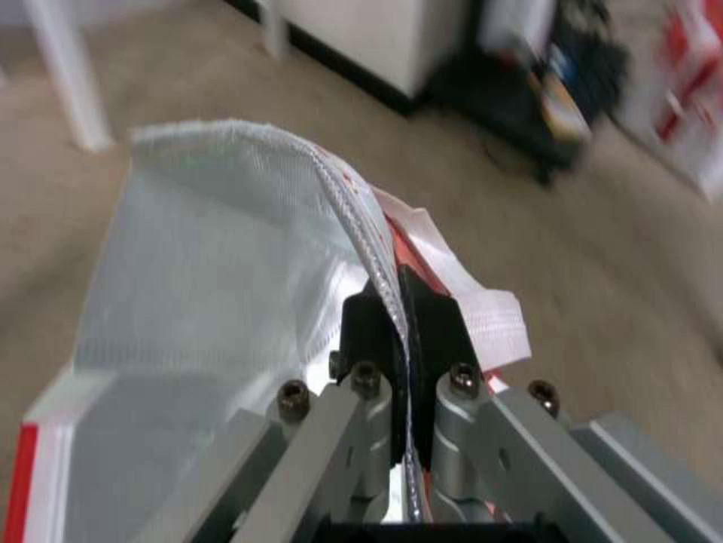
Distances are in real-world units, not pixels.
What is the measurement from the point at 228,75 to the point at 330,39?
0.301 metres

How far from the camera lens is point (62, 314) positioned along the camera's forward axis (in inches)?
23.42

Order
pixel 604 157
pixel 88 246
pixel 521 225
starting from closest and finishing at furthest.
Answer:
pixel 88 246 → pixel 521 225 → pixel 604 157

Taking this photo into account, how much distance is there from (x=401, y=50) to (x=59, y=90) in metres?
0.870

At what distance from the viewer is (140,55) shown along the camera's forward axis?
1.037 m

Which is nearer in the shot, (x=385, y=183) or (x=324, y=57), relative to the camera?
(x=385, y=183)

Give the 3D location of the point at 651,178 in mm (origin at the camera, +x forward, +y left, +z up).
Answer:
(964, -769, 188)

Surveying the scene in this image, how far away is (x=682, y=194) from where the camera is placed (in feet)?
3.095

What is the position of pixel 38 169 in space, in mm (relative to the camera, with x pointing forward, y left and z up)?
(766, 684, 164)

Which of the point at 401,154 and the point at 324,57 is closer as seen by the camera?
the point at 401,154

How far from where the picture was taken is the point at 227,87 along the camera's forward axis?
3.269 ft

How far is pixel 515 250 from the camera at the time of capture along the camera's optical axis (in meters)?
0.781

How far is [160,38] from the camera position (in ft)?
3.599

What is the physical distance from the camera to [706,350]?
2.266ft

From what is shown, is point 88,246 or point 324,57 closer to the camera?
point 88,246

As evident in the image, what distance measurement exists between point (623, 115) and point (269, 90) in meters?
1.019

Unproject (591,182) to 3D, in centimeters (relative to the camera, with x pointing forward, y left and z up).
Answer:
(93.0, -58.8, 17.4)

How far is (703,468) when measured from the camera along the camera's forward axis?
0.567 m

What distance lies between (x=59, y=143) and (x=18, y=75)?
29.0 centimetres

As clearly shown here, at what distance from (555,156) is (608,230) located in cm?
17.8

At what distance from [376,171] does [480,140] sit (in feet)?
1.024

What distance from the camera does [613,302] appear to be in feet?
2.392

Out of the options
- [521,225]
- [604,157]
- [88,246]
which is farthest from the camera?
[604,157]
